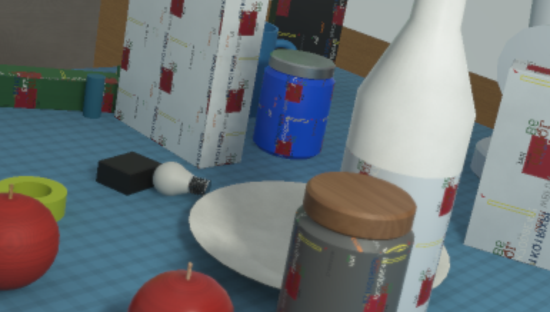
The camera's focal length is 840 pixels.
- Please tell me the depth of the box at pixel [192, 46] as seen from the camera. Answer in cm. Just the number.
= 84.9
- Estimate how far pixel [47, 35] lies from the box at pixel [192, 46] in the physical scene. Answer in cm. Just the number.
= 179.1
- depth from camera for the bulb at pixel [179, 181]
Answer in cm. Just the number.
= 77.1
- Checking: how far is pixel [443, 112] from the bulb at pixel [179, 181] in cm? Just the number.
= 34.1
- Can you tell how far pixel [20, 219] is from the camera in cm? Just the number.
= 57.0
